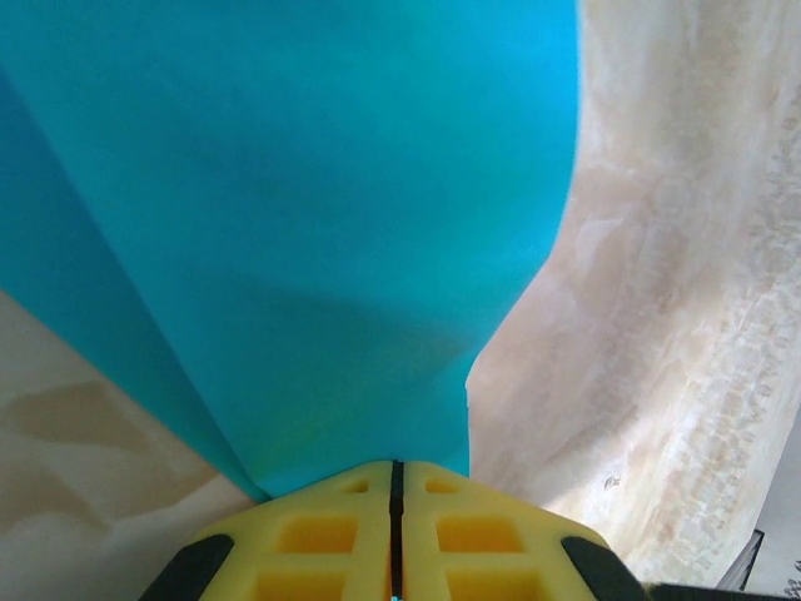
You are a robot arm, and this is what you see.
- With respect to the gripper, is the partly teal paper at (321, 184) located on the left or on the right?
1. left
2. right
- 1. left
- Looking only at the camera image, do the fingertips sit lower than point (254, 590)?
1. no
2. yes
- 1. no
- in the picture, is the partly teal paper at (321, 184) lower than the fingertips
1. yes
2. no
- 2. no
